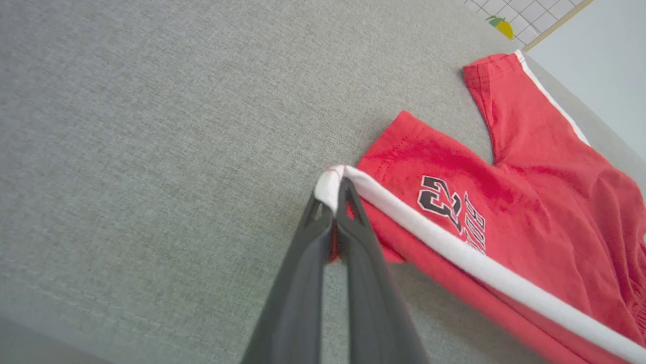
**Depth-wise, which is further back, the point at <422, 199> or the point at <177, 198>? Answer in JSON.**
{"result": "point at <422, 199>"}

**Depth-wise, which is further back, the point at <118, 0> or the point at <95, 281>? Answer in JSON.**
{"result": "point at <118, 0>"}

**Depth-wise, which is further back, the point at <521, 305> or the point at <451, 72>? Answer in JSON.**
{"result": "point at <451, 72>"}

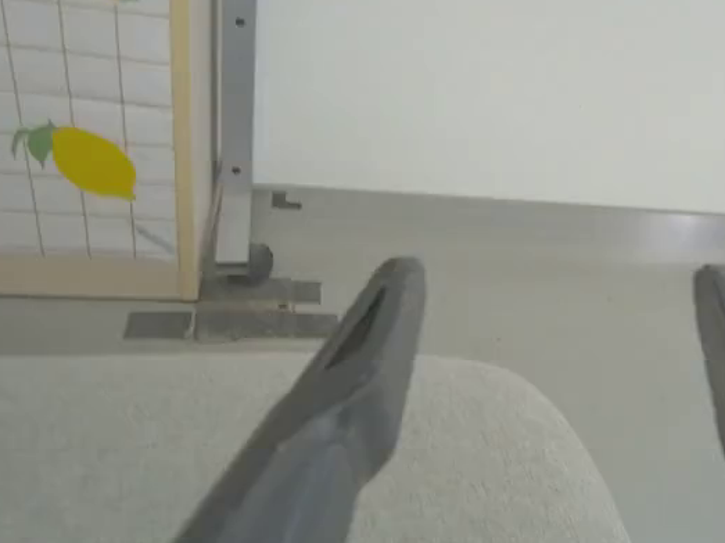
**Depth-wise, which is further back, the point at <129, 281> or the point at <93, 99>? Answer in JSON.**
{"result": "point at <129, 281>"}

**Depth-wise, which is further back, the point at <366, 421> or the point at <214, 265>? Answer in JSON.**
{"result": "point at <214, 265>"}

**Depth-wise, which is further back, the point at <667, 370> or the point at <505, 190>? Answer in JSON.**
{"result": "point at <505, 190>"}

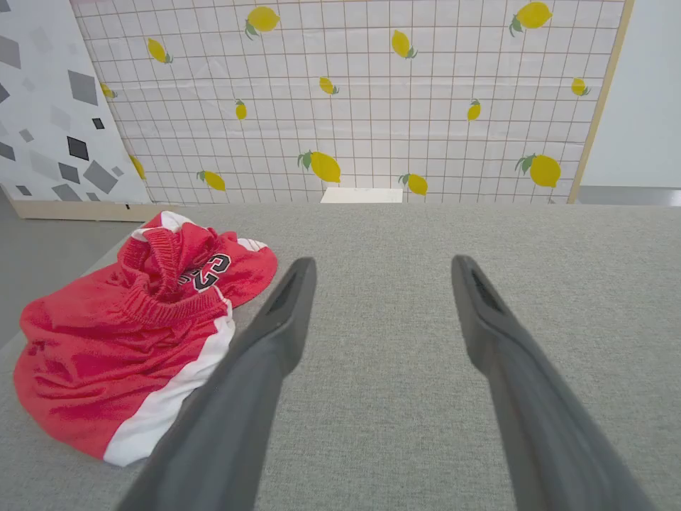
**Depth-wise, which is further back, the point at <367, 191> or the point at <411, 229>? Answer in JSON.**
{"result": "point at <367, 191>"}

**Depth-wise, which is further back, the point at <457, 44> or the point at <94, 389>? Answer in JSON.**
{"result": "point at <457, 44>"}

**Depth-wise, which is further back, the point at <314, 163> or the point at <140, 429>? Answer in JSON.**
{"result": "point at <314, 163>"}

